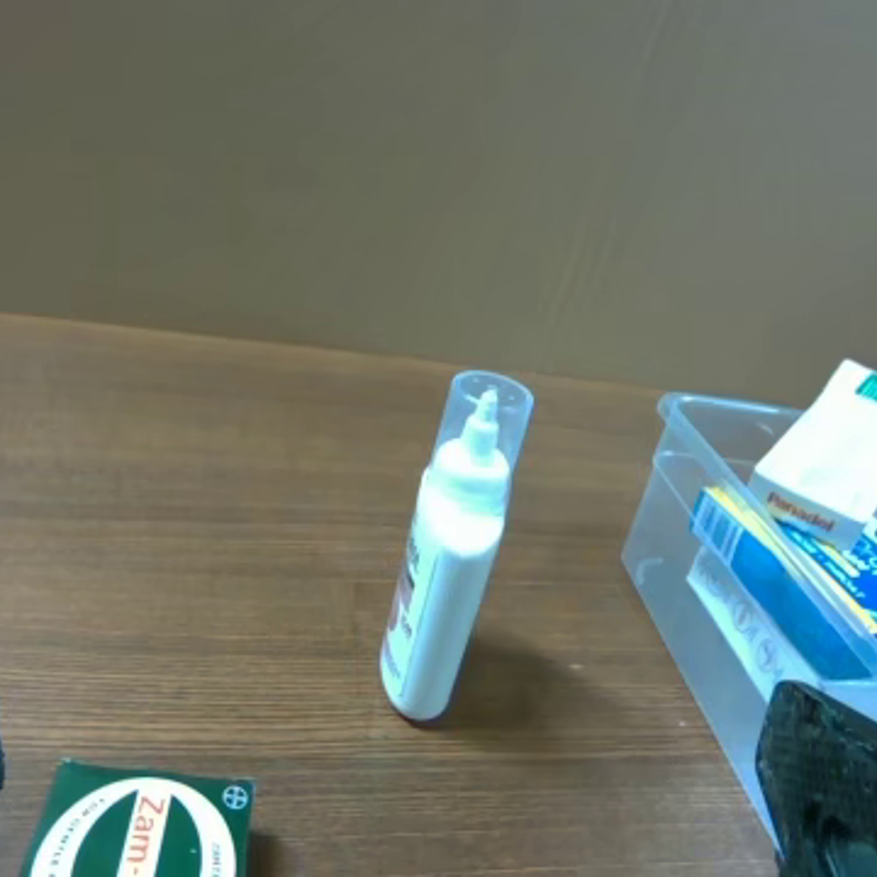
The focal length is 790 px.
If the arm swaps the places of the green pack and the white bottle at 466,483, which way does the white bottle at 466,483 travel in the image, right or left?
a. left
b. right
a.
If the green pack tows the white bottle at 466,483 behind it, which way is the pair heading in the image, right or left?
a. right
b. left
b.
